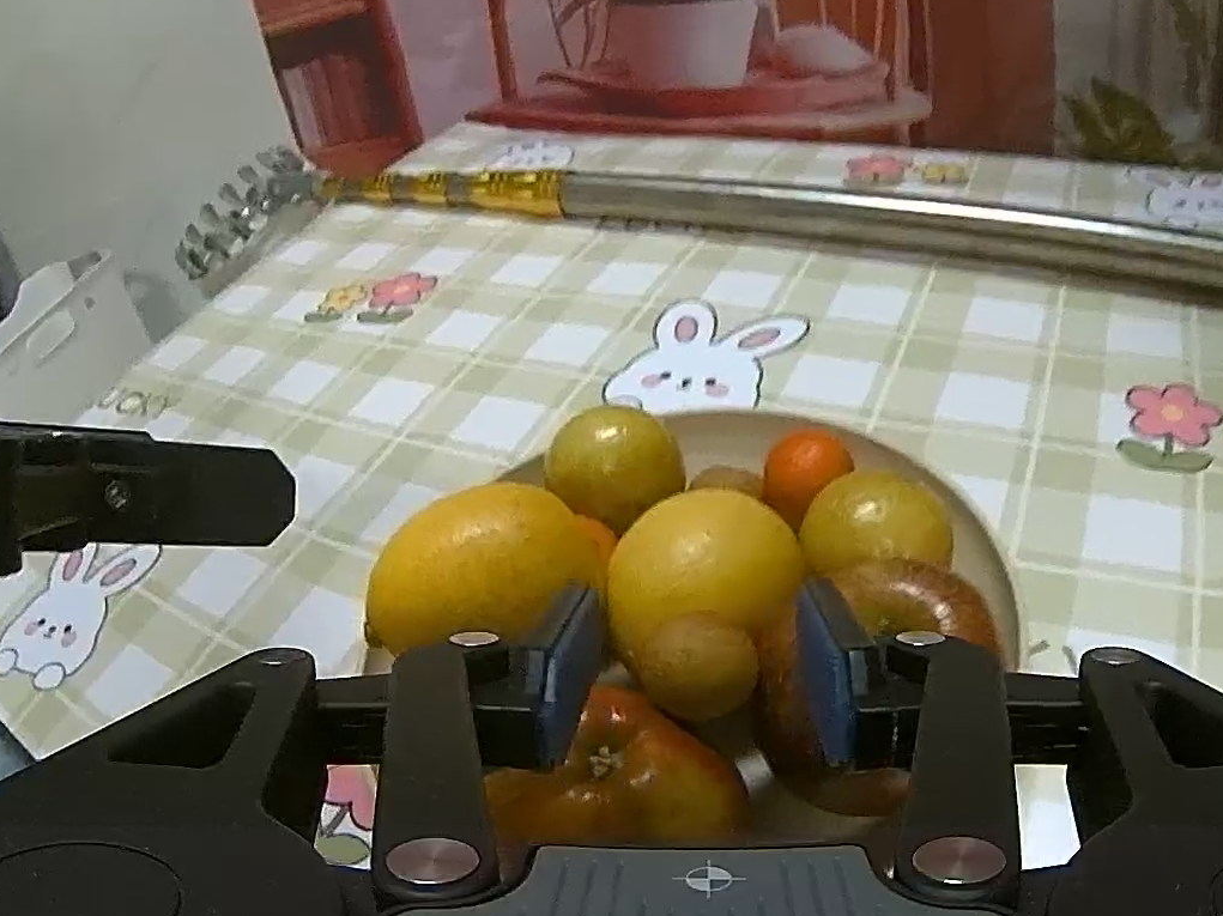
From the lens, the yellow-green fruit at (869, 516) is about 251 mm away.
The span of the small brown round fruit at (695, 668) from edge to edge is 27 mm.
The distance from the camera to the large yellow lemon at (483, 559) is 215 mm.
